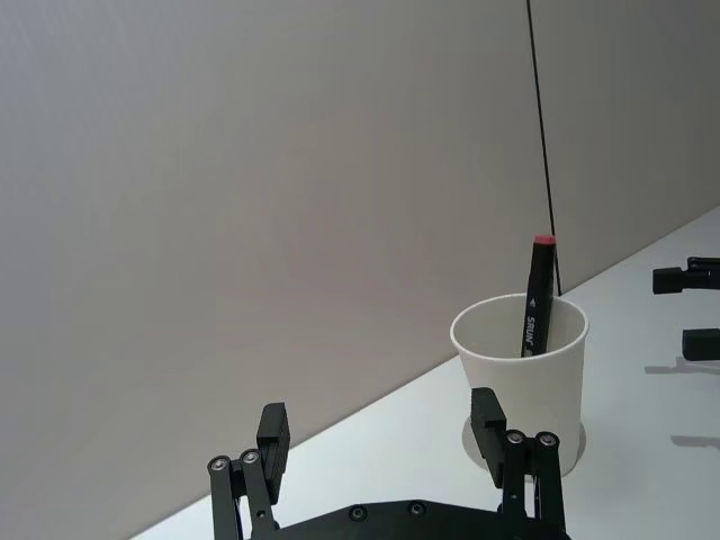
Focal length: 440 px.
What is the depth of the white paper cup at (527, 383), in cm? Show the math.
Actual size: about 7.5 cm
Opposite edges: (467, 379), (582, 387)
Size in pixels = sqrt((582 - 467)^2 + (387 - 379)^2) = 115 px
Depth = focal length * actual size / size in pixels = 440 * 7.5 / 115 = 28.7 cm
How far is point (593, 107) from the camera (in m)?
0.489
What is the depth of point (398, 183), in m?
0.400
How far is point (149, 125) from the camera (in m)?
0.304
